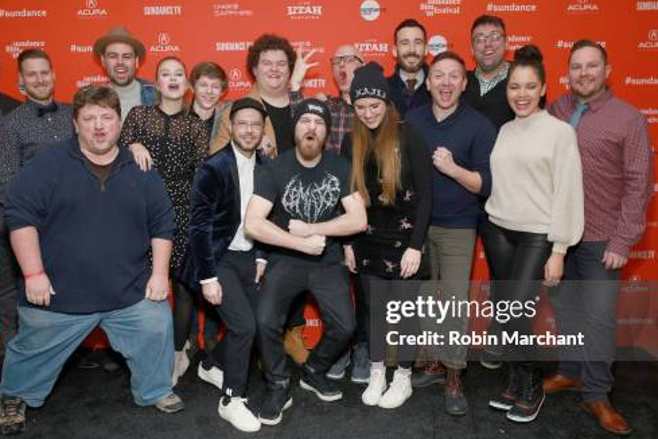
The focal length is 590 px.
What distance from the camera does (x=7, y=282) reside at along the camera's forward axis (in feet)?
11.5

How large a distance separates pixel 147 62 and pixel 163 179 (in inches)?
49.6

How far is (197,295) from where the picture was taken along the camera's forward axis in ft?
10.4

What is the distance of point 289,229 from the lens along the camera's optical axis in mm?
2890

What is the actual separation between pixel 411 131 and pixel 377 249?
62cm

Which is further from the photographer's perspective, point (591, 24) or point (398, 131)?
point (591, 24)

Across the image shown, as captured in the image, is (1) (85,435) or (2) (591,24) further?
(2) (591,24)

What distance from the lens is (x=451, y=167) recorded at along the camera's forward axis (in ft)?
9.71

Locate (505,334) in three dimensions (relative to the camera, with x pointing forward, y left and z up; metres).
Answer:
(3.29, -0.97, -0.63)

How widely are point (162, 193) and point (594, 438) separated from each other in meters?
2.43

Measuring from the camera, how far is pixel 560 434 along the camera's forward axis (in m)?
2.92

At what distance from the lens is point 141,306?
2971 millimetres

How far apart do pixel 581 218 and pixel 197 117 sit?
2025 mm

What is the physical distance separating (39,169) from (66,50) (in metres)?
1.56

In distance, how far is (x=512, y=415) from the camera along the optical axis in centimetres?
303

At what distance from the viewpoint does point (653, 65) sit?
4.07 m

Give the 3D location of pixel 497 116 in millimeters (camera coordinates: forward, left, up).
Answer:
(3291, -917, 563)

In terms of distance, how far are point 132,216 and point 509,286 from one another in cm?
193

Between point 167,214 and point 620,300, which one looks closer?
point 167,214

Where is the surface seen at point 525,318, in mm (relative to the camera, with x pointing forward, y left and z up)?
(3089, -1009, -510)

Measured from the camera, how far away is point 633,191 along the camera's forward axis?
2.90 m

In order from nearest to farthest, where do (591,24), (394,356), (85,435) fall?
1. (85,435)
2. (394,356)
3. (591,24)

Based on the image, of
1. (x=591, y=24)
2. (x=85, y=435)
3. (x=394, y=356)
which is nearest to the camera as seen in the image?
(x=85, y=435)
